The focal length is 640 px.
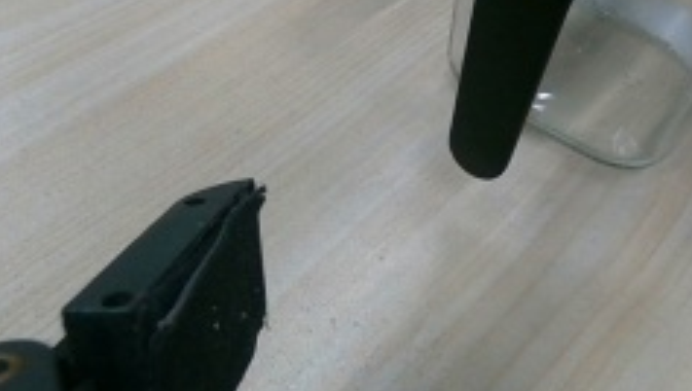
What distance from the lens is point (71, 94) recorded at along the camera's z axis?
18.8 centimetres

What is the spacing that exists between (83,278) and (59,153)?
39 millimetres

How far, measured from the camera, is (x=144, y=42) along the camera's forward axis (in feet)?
0.655

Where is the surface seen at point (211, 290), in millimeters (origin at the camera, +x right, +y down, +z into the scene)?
(-16, 11, 80)

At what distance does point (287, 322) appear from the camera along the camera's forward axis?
14.5 centimetres

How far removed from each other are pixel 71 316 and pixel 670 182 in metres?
0.152

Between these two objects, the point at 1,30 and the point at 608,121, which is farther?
the point at 1,30

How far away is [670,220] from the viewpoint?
0.157m

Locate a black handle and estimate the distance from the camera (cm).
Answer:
[509,39], 11.7 cm

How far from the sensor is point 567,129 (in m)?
0.161

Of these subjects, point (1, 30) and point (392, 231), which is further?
point (1, 30)

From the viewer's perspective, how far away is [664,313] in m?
0.142

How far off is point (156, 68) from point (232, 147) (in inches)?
1.53

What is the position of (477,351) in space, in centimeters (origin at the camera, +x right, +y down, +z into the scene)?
(2.9, 3.5, 13.9)

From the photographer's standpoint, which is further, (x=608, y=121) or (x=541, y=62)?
(x=608, y=121)

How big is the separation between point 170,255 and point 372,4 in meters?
0.154

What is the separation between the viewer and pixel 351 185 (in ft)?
0.548

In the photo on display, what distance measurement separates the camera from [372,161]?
171 mm
